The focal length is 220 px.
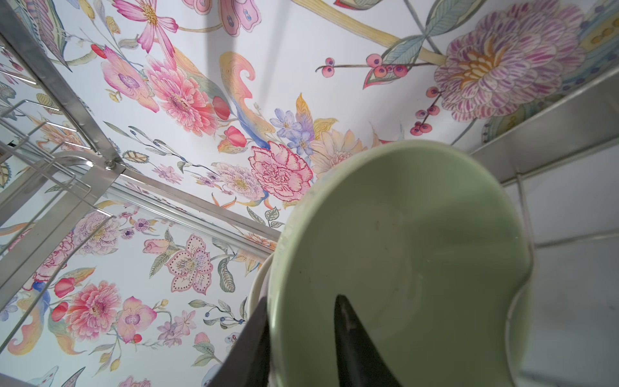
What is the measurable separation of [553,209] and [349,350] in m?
0.113

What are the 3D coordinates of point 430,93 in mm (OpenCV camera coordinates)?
(126, -82, 209)

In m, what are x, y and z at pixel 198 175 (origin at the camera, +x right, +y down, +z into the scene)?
(-0.242, -0.016, 0.509)

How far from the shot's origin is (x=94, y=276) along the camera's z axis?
617 mm

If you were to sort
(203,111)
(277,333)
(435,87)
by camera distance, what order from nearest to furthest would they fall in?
1. (277,333)
2. (435,87)
3. (203,111)

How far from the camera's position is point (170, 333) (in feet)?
2.035

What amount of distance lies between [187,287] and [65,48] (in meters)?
0.609

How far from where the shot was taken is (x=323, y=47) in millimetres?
213

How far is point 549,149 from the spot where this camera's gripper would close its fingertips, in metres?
0.135

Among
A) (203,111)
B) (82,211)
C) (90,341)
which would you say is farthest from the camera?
(90,341)

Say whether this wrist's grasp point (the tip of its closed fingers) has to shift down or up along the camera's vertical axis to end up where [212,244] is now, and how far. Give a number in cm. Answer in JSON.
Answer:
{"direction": "down", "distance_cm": 15.0}

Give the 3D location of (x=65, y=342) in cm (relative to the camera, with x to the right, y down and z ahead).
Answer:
(-60.0, 38.0, 54.9)

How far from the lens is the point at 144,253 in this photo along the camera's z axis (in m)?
0.676

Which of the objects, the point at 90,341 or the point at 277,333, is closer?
the point at 277,333

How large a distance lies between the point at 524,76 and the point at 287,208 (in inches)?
15.92

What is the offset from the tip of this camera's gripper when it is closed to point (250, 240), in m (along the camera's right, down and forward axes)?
(-0.180, 0.139, 0.668)

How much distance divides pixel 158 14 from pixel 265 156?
21.3cm

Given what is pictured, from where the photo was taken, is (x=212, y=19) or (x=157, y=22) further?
(x=157, y=22)

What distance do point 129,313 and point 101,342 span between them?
0.075 metres

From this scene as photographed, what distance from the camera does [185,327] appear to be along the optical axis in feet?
2.091

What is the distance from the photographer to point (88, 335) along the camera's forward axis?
1.855 feet

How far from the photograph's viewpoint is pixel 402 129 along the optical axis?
9.73 inches

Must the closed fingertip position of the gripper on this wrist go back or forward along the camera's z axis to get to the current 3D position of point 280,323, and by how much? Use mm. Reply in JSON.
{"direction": "back", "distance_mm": 24}

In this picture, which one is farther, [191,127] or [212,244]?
[212,244]

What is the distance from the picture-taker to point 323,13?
0.191m

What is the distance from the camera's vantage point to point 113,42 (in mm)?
284

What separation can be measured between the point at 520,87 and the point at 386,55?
0.112 meters
